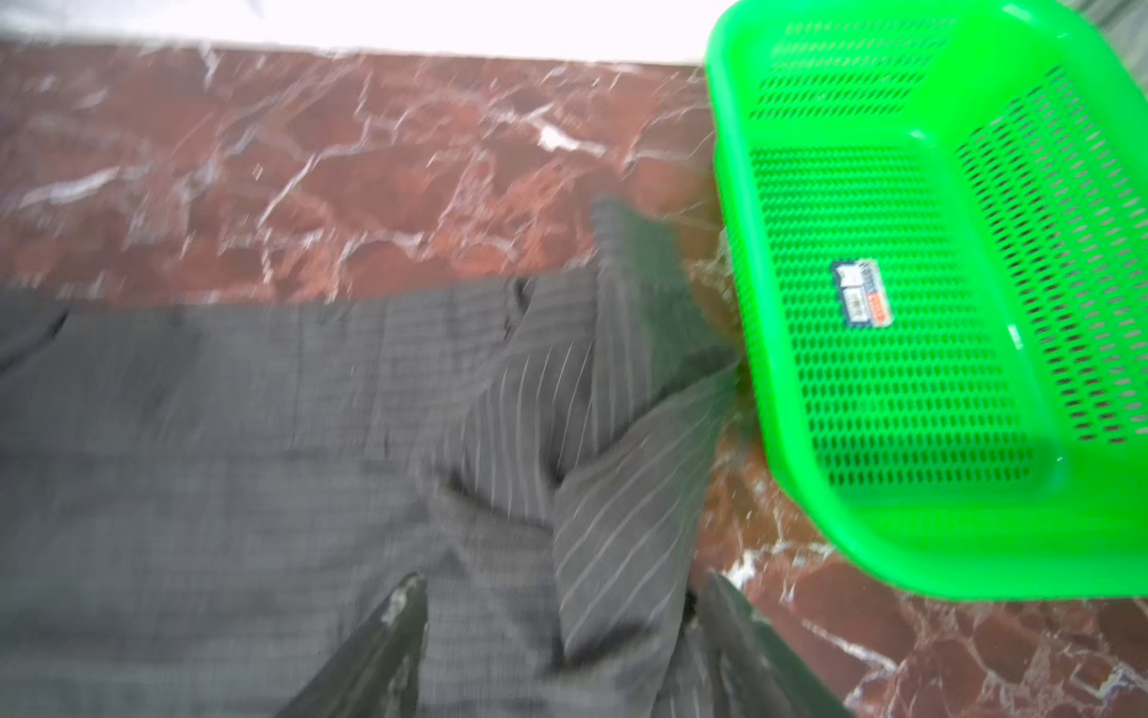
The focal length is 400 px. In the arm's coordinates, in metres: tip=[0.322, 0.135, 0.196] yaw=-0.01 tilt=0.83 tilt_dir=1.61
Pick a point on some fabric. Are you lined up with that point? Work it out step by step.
Fabric: pixel (249, 462)
Where the gripper would land if it went straight down: (570, 554)
Error right in the picture ≈ -0.228 m
Error up in the picture ≈ 0.056 m
Picture right, in the arm's axes = (cos(yaw), sin(yaw)) = (cos(-0.01), sin(-0.01)) = (1.000, -0.010)
Picture up, in the arm's axes = (-sin(yaw), cos(yaw)) = (0.010, 1.000)
Move = error right × picture right + error up × picture up = -0.228 × (1.000, -0.010) + 0.056 × (0.010, 1.000) = (-0.227, 0.058) m
Target = tip + move = (0.322, 0.135) + (-0.227, 0.058) = (0.095, 0.193) m
Distance to move = √((-0.227)² + 0.058²) = 0.234 m
Lined up (within 0.02 m)? 0.234 ≥ 0.02, so no
